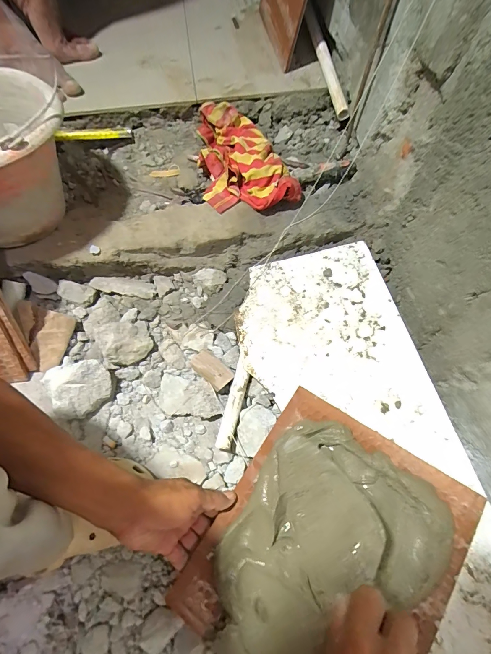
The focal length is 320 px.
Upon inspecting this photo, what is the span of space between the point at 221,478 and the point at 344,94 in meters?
0.717

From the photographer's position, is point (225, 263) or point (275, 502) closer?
point (275, 502)

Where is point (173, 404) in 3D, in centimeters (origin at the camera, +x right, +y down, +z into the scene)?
(-11.3, 12.1, 49.9)

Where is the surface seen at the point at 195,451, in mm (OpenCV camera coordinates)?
(-74, 186, 478)

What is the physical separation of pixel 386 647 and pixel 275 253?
495mm

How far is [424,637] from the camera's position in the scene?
13.00 inches

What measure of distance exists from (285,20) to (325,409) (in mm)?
726

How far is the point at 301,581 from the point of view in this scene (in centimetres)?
34.4

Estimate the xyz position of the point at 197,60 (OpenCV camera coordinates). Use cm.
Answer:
(-9.2, -51.5, 61.6)

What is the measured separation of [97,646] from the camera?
39.4 centimetres

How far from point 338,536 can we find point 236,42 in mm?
906

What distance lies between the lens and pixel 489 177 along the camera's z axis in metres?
0.338

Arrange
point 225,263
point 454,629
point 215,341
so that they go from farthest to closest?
point 225,263, point 215,341, point 454,629

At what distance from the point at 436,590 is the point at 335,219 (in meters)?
0.512

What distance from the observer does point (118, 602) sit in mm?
416

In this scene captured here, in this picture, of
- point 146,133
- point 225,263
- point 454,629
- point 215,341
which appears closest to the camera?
point 454,629

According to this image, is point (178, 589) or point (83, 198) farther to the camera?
point (83, 198)

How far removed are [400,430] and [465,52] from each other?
436mm

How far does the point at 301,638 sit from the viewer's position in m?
0.329

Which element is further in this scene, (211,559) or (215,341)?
(215,341)

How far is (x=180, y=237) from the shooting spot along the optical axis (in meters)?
0.551

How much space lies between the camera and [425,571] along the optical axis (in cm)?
34.1

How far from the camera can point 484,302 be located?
372mm
